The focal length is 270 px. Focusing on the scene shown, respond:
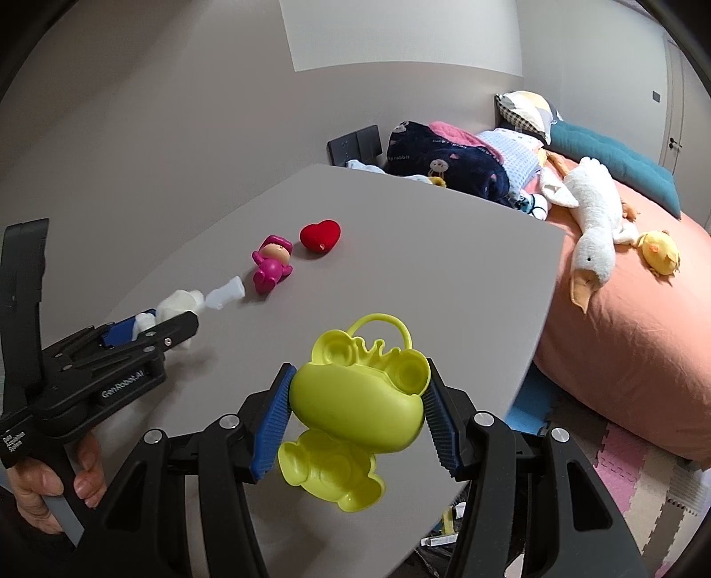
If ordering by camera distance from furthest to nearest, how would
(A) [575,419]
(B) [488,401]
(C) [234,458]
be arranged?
(A) [575,419] > (B) [488,401] > (C) [234,458]

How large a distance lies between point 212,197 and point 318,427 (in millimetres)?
453

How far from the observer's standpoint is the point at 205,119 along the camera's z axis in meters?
0.320

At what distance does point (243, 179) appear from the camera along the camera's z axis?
1.430 feet

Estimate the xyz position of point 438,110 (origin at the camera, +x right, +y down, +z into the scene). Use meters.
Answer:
(0.296, -0.694, 0.792)

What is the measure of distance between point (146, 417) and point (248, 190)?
1.370 ft

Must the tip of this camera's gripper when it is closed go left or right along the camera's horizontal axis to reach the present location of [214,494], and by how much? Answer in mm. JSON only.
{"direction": "left", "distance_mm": 34}

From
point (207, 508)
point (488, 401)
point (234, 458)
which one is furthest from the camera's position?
point (488, 401)

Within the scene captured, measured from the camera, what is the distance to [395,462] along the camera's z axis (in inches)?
6.19

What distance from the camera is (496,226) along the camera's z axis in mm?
307

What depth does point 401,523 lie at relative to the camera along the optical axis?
0.127m

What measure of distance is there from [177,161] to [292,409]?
43.3 cm

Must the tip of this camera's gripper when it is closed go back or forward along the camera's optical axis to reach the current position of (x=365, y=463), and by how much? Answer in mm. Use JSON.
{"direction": "back", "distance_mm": 35}

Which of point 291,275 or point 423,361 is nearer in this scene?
point 423,361

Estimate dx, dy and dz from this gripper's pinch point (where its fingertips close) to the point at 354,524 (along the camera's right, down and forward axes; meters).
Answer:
(-0.003, 0.107, 0.001)

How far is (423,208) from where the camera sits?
353 millimetres

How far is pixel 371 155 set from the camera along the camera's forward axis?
0.643 meters

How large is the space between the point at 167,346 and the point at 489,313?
0.253m

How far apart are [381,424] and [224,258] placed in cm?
34.0

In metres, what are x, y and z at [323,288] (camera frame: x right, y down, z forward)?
(-0.035, -0.012, 0.275)

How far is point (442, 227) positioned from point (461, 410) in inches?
10.90

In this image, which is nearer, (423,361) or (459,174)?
(423,361)

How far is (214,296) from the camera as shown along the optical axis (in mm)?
179

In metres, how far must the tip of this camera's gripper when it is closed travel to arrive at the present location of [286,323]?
0.141

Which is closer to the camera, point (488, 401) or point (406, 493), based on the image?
point (406, 493)

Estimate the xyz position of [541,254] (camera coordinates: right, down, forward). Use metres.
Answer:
(0.215, -0.052, 0.263)

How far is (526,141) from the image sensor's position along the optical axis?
1076 millimetres
